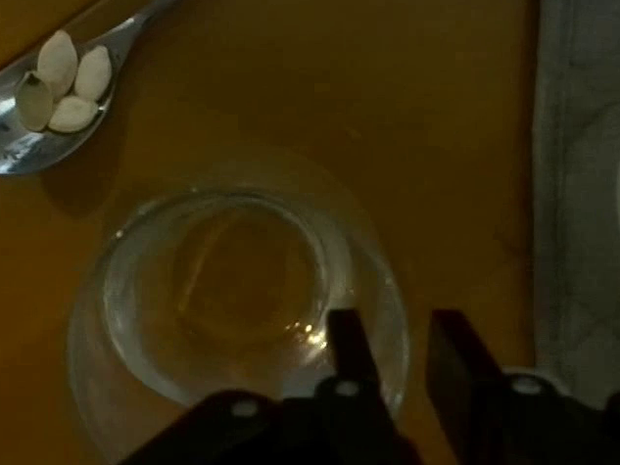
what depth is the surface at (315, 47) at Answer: About 247 mm
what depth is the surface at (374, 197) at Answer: About 253 mm
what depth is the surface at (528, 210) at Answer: About 259 mm
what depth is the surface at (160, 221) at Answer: About 246 mm
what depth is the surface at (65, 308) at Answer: About 247 mm
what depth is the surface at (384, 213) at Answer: About 254 mm
